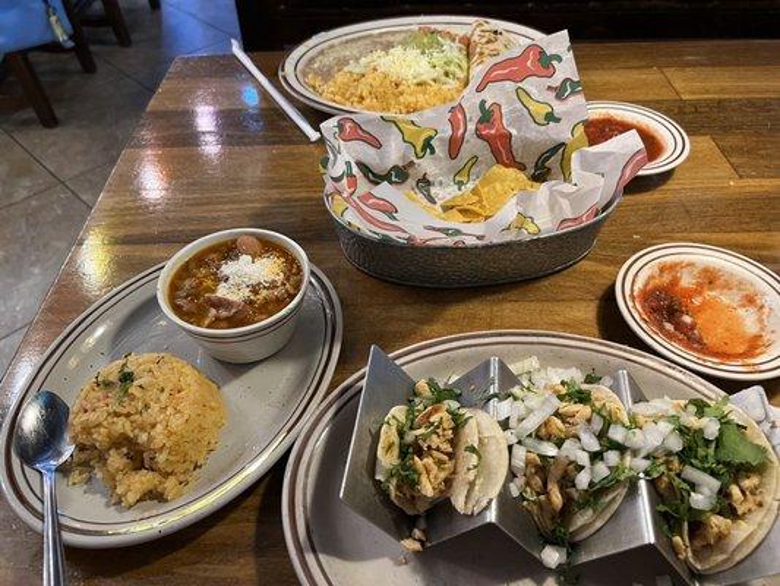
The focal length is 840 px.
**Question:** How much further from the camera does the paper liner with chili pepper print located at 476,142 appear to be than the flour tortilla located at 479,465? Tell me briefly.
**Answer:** 22.6 cm, approximately.

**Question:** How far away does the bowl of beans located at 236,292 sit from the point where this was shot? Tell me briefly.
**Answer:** About 58.7 cm.

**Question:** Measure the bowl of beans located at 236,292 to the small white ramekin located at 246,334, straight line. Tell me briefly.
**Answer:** ~4.1 cm

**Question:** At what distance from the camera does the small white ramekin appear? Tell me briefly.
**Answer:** About 56.1 cm from the camera.

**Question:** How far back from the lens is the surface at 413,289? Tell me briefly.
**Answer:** Close to 66.3 cm.

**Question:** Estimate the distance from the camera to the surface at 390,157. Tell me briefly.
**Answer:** About 70.1 cm from the camera.

